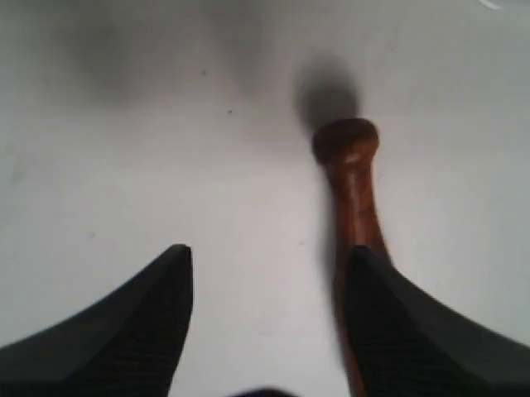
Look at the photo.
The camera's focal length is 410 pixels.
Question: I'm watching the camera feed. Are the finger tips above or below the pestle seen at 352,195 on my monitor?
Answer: below

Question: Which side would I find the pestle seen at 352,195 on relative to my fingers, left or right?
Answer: right

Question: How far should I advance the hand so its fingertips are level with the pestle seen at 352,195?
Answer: approx. 4.5 cm

